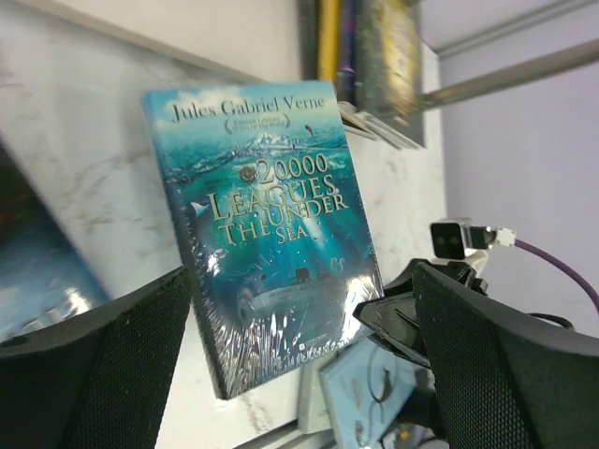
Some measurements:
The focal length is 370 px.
To crop the pale blue book at x=369, y=383 out of the photo while keeping the top book at x=256, y=167, which edge should you trim from: bottom or top? -> bottom
Considering only the pale blue book at x=369, y=383 and the top book at x=256, y=167, is the top book at x=256, y=167 in the foreground or the background? -> the foreground
In a camera frame with z pointing forward, is the z-offset from the pale blue book at x=369, y=383 to the top book at x=256, y=167 negative or positive? -> negative
